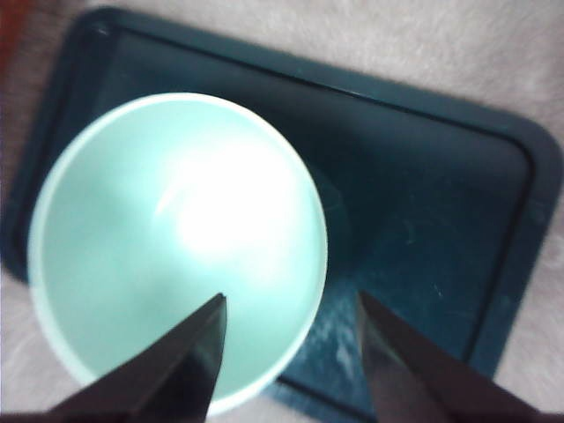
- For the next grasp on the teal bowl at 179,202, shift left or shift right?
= left
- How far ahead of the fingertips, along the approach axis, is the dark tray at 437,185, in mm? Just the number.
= 72
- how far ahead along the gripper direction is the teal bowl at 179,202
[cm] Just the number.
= 8.7
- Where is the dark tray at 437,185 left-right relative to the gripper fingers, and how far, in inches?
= 2.7 right
